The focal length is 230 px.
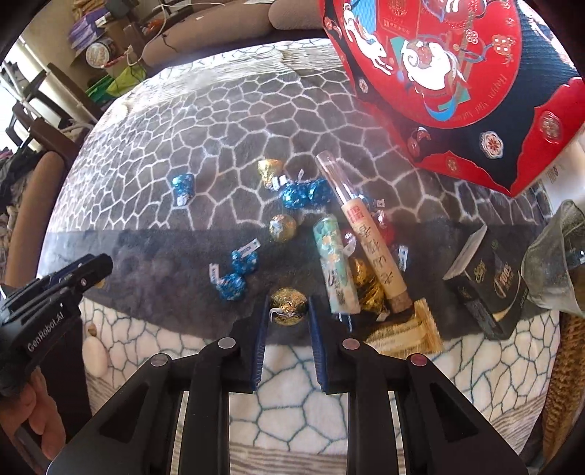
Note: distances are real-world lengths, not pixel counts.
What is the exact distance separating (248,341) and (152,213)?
192 mm

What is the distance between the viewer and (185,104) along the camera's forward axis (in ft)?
0.867

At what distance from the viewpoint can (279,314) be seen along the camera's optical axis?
111mm

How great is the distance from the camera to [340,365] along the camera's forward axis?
0.070 metres

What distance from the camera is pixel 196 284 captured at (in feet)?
0.568

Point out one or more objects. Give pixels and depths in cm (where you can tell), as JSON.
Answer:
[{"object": "black carton", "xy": [490, 281]}, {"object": "mint-green tube", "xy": [335, 263], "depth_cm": 14.1}]

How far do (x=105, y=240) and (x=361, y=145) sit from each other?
1.015 ft

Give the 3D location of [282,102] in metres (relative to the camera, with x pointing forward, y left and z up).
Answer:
(0.223, 0.006, 0.161)

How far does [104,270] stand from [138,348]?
85 millimetres

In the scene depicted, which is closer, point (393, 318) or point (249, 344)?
point (249, 344)

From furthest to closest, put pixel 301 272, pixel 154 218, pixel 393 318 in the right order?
1. pixel 154 218
2. pixel 301 272
3. pixel 393 318

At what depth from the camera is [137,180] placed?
23.1cm

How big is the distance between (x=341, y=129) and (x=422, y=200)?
102 millimetres

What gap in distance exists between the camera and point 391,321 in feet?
0.427

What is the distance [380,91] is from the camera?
0.511ft

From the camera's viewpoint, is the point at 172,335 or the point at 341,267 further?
the point at 172,335

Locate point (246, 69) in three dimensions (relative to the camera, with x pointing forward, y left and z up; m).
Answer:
(0.266, 0.062, 0.264)

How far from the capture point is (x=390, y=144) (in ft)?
0.595
